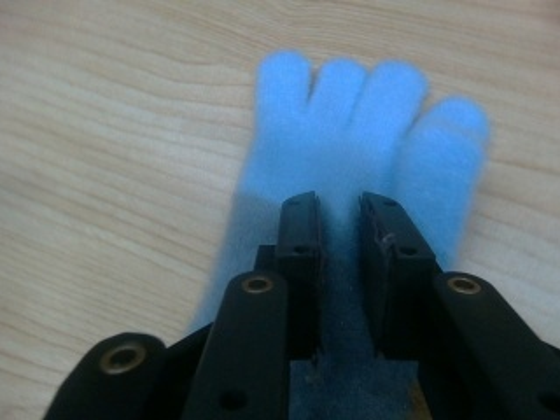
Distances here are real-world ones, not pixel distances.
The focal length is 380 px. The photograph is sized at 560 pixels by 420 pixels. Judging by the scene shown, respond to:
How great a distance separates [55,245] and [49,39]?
0.099 m

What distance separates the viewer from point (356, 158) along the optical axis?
0.102m

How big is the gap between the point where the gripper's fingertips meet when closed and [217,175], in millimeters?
44

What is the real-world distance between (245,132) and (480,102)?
0.085 metres

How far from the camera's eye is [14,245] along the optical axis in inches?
4.98

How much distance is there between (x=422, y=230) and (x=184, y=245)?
0.071 meters

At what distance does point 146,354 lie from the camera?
0.057 meters

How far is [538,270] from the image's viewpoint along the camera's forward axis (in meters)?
0.106

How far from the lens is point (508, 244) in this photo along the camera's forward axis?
0.110m

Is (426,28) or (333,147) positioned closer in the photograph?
(333,147)

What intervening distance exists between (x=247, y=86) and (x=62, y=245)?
3.33 inches

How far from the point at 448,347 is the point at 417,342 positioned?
0.59 inches

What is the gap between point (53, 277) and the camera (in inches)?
4.74

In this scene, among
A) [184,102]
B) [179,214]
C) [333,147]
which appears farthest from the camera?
[184,102]

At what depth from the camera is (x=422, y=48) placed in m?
0.146

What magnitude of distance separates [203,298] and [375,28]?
0.124 m

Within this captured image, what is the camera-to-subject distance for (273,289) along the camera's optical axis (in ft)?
0.218

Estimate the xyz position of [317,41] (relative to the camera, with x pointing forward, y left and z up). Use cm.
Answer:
(15.3, -1.5, 6.8)

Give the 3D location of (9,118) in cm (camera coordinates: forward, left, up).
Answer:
(15.1, 10.3, 3.5)

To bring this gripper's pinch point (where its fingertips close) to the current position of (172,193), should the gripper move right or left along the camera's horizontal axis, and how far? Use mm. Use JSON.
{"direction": "left", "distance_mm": 51}

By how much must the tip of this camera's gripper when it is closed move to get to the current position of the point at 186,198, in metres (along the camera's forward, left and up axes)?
(0.016, 0.046, 0.010)

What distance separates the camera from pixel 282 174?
0.337 ft

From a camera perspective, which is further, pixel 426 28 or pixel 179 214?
pixel 426 28

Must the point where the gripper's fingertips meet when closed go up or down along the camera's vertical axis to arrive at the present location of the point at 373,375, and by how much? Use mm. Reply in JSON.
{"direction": "down", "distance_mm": 28}

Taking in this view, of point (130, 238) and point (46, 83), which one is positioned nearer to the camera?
point (130, 238)

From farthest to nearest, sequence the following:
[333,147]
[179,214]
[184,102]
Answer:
[184,102] > [179,214] > [333,147]

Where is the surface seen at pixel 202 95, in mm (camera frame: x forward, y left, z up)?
(146, 29, 44)
